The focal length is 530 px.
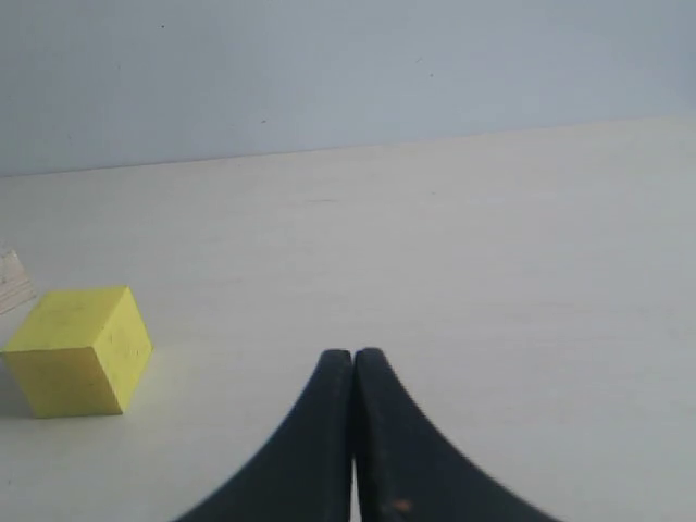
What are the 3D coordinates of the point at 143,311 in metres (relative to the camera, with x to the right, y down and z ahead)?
(-0.165, 0.058, 0.439)

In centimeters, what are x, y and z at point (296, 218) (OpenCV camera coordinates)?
(-4.9, -2.3, 54.1)

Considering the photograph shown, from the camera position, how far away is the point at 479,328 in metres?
0.380

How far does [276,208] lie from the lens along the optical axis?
1.844ft

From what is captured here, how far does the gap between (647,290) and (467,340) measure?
0.142 metres

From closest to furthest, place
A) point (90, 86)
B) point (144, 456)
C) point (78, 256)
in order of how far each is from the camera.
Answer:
point (144, 456), point (78, 256), point (90, 86)

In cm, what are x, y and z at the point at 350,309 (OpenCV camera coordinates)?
(0.4, 5.3, 41.4)

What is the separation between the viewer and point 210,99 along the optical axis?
0.650 m

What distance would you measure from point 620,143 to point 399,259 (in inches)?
12.77

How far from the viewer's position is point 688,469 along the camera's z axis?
0.278 meters

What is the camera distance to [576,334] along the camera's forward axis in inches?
14.41

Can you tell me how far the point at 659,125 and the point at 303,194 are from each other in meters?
0.426

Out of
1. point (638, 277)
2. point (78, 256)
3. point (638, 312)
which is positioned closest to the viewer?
point (638, 312)

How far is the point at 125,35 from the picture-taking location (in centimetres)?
61.3

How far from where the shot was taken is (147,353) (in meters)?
0.388

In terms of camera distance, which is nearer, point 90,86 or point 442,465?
point 442,465

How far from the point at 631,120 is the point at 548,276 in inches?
13.43

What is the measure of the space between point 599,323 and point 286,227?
0.945 ft

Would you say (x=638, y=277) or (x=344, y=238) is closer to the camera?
(x=638, y=277)

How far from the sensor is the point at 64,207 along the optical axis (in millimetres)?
611

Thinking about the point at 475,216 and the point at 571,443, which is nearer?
the point at 571,443

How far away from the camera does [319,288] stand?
0.439 metres

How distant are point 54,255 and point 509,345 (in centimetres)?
43.1
